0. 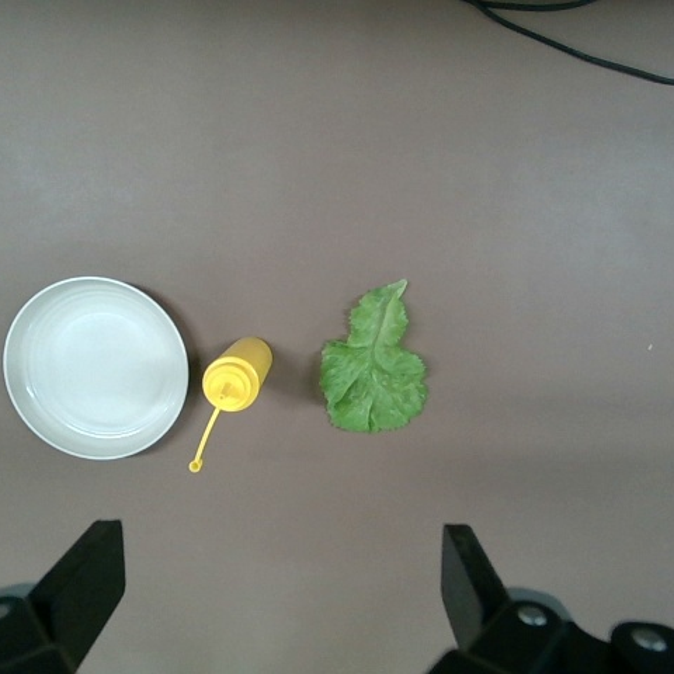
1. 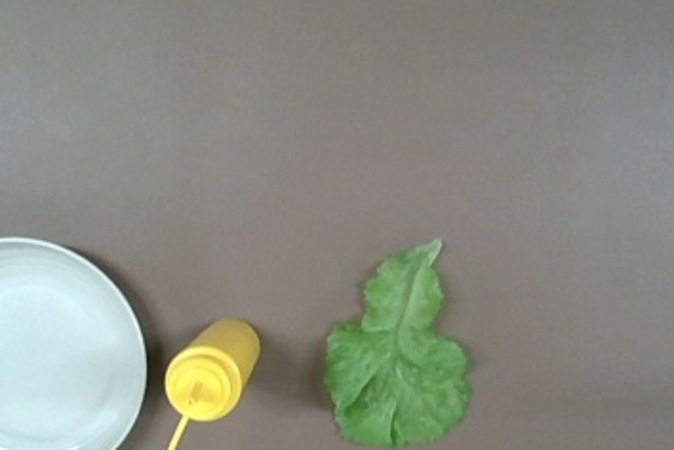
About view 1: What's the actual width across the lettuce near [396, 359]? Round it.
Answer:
4in
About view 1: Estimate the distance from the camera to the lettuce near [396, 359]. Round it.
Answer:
23in
